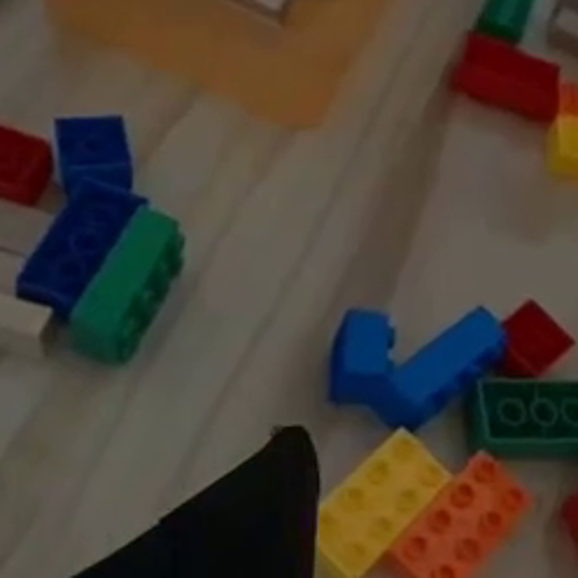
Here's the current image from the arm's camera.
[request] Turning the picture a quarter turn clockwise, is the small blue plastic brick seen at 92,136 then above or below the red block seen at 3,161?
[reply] below
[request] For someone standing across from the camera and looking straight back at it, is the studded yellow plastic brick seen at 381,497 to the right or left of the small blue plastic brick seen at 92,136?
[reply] left
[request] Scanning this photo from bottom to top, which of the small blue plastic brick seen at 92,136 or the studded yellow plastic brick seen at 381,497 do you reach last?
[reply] the small blue plastic brick
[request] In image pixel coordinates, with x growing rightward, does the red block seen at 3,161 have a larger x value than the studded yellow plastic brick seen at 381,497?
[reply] no
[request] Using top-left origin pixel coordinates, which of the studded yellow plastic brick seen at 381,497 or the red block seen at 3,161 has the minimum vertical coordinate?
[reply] the red block
